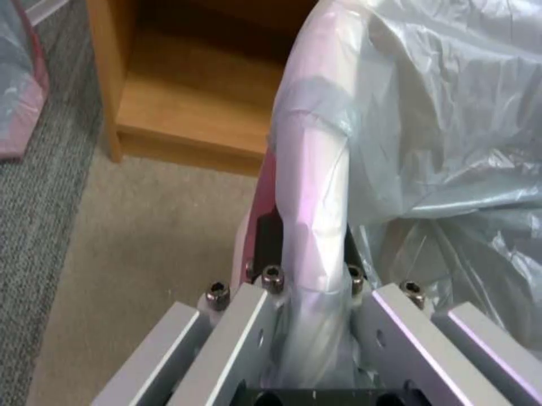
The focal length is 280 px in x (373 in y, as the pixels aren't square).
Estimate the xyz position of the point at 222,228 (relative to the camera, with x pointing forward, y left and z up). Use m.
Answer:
(0.474, 0.083, -0.034)

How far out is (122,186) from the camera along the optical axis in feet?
1.46

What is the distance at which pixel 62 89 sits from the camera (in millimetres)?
482

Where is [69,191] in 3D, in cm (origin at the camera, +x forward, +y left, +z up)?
(41.3, 30.6, 1.2)

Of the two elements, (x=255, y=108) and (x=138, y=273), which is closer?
(x=138, y=273)

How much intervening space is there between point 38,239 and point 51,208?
1.51 inches

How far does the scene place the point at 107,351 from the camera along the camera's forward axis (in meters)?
0.35

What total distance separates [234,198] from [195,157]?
3.44 inches

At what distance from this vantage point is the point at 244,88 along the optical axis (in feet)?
1.75

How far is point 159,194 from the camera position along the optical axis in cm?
46.1

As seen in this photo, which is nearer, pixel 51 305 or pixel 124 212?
pixel 51 305

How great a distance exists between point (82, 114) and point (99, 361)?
0.32 metres

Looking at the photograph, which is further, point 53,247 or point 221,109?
point 221,109

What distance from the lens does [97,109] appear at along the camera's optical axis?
48.8 cm

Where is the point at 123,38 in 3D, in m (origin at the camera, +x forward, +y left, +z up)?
(0.409, 0.221, 0.184)

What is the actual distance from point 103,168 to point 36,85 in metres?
0.13

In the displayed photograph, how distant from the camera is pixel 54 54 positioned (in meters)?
0.51

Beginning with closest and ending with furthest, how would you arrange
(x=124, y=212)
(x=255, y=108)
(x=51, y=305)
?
1. (x=51, y=305)
2. (x=124, y=212)
3. (x=255, y=108)

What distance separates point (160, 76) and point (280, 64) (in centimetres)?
25.5

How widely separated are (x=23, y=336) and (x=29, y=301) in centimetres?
3.2

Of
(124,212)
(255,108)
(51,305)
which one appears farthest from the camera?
(255,108)

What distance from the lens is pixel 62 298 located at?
35.6 cm

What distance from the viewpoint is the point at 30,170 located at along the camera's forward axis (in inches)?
15.98
